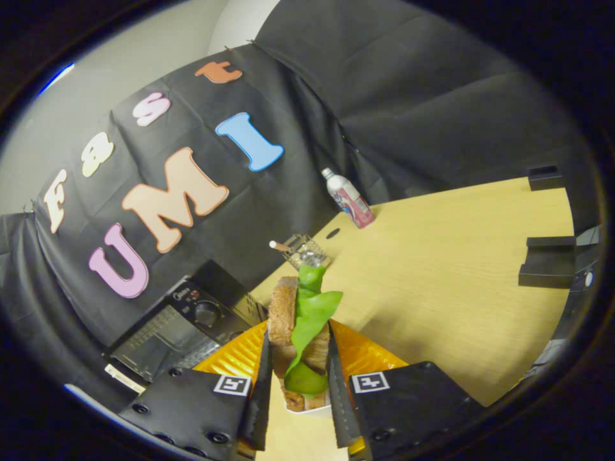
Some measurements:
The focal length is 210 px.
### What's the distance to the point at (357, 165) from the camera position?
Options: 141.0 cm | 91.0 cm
91.0 cm

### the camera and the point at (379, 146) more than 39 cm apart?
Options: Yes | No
Yes

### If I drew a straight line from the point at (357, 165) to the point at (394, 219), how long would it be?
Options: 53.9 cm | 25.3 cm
53.9 cm

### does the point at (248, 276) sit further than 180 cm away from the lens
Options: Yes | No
No

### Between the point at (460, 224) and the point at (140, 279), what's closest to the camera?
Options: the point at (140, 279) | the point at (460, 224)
the point at (460, 224)

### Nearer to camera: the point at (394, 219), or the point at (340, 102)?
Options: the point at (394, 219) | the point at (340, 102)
the point at (394, 219)

